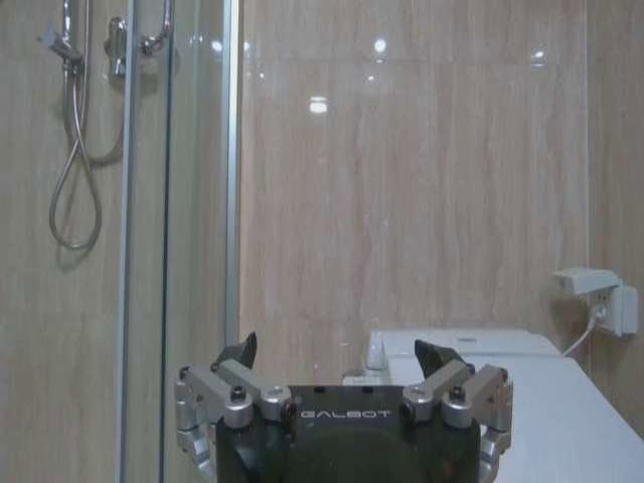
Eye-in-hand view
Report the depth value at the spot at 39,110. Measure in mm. Around 968 millimeters
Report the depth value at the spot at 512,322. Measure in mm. Around 874 millimeters
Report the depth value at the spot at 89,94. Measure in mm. Around 968 millimeters
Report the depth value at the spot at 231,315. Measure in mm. Around 868 millimeters
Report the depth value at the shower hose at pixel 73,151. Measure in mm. Around 950 millimeters
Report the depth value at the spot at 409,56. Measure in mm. Around 951 millimeters
